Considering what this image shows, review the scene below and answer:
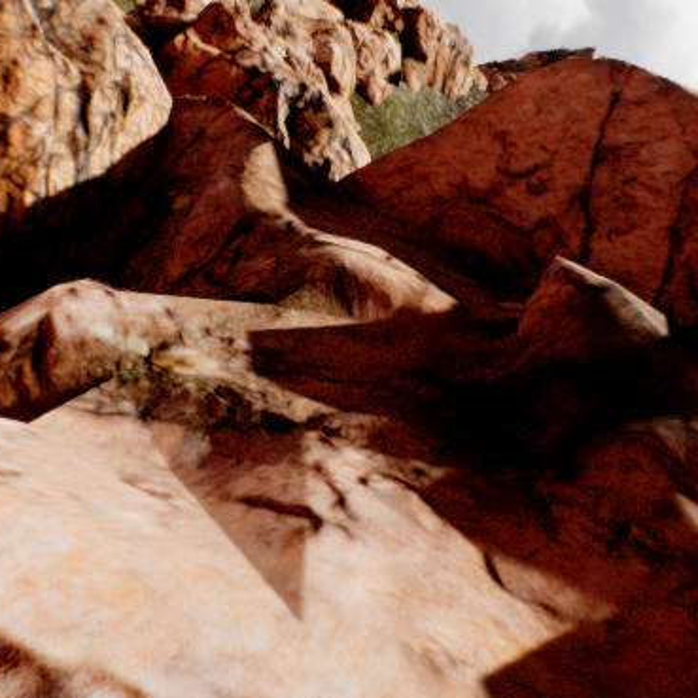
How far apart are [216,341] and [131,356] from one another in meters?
1.63

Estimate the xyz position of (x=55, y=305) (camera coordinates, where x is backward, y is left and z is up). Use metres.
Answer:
(-9.96, 4.90, 0.77)

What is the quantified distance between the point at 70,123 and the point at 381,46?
3663 centimetres

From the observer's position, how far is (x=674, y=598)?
23.1ft

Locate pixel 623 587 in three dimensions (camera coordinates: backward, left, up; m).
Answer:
(-7.15, -3.05, -2.61)

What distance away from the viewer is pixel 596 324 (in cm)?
1100

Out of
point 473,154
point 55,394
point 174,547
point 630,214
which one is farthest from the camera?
point 473,154

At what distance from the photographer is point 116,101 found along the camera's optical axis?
19.5m

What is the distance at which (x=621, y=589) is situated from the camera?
712 centimetres

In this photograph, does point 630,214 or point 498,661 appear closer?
point 498,661

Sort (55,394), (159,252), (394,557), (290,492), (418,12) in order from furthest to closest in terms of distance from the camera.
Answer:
(418,12)
(159,252)
(55,394)
(290,492)
(394,557)

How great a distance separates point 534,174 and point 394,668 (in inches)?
813

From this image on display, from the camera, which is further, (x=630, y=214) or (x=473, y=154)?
(x=473, y=154)

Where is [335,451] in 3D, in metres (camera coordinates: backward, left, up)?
(-8.79, 0.20, -1.40)

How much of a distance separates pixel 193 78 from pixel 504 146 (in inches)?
541

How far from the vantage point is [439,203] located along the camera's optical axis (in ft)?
77.5

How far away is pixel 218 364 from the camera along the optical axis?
1062 centimetres

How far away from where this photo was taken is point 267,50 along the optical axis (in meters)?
27.3

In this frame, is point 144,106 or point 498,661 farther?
point 144,106

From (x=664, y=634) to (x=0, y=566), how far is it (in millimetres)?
6231

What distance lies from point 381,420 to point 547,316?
14.7 feet

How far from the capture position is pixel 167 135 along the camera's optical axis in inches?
897

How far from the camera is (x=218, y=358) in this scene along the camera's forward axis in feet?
35.3
